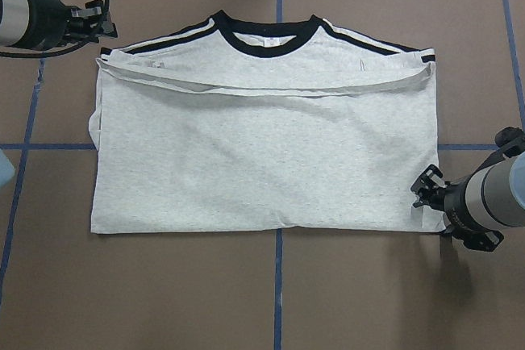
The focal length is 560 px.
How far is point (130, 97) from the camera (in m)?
0.899
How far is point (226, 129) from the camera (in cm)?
90.3
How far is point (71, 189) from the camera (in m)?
0.867
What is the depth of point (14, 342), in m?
0.789
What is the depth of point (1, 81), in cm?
93.5
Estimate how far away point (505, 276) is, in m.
0.826
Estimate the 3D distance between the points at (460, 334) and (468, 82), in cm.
42.0
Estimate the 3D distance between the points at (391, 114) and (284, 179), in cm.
20.5
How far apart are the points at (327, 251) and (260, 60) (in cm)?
35.1
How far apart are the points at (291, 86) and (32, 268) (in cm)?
48.3
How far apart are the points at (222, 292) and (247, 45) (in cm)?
42.5
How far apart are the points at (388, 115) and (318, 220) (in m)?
0.213
